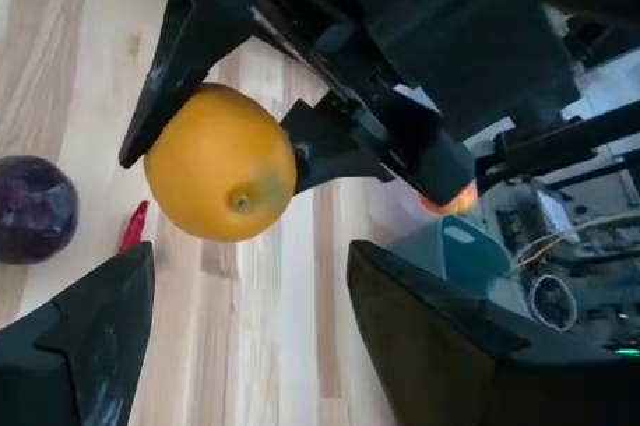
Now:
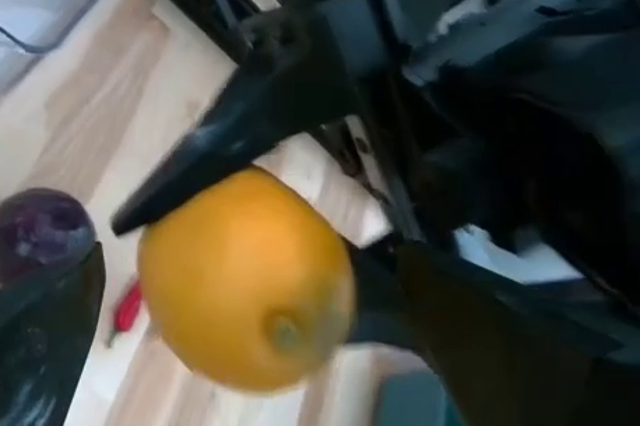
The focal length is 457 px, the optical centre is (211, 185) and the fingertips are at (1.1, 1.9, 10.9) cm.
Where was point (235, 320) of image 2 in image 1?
[210, 200]
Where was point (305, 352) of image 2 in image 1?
[260, 210]
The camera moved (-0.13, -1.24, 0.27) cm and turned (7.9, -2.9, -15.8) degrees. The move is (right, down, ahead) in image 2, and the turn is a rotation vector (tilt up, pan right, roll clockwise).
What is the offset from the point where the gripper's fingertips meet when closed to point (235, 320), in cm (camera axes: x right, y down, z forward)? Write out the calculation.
In image 1: (210, 200)
Lens distortion: small
Corrected for the turn = (210, 200) rotated by (-7.9, 2.9, 15.8) degrees = (220, 265)
Parallax in y = 265 - 320 = -55 px
Pixels from centre = 265 - 185 = 80 px
Depth = (focal length * move down - pixels from centre * move ahead) / parallax = (457 * (-1.24) - 80 * 0.27) / (-55) = (-566.68 - 21.6) / (-55) = -588.28 / (-55) = 10.7 cm
Right of the camera = (x - centre x) * depth / focal length = (235 - 211) * 10.7 / 457 = 0.6 cm
Down from the camera = (y - centre y) * depth / focal length = (320 - 185) * 10.7 / 457 = 3.2 cm
Offset = (right, down, depth) - fingertips = (0.6, 3.2, 10.7) - (1.1, 1.9, 10.9) = (-0.5, 1.3, -0.2) cm
Is that point where the fingertips would close? maybe
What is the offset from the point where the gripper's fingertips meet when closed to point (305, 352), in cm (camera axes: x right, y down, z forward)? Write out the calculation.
In image 1: (260, 210)
Lens distortion: small
Corrected for the turn = (260, 210) rotated by (-7.9, 2.9, 15.8) degrees = (267, 290)
Parallax in y = 290 - 352 = -62 px
Pixels from centre = 290 - 185 = 105 px
Depth = (focal length * move down - pixels from centre * move ahead) / parallax = (457 * (-1.24) - 105 * 0.27) / (-62) = (-566.68 - 28.35) / (-62) = -595.03 / (-62) = 9.6 cm
Right of the camera = (x - centre x) * depth / focal length = (305 - 211) * 9.6 / 457 = 2.0 cm
Down from the camera = (y - centre y) * depth / focal length = (352 - 185) * 9.6 / 457 = 3.5 cm
Offset = (right, down, depth) - fingertips = (2.0, 3.5, 9.6) - (1.1, 1.9, 10.9) = (0.9, 1.6, -1.3) cm
Is that point where the fingertips would close? maybe
